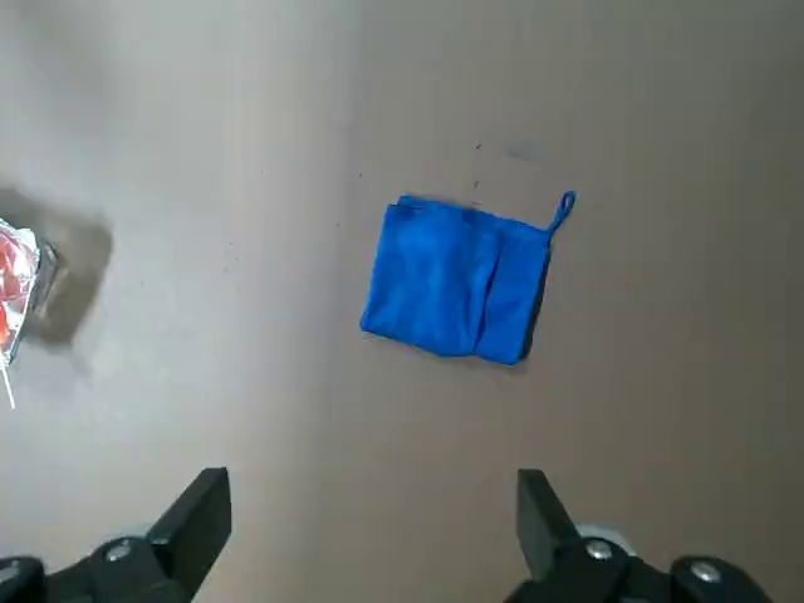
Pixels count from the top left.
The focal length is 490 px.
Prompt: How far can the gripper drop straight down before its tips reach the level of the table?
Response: The tips are 35.8 cm up.

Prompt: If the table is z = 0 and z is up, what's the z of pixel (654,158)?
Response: Its height is 0.0 cm.

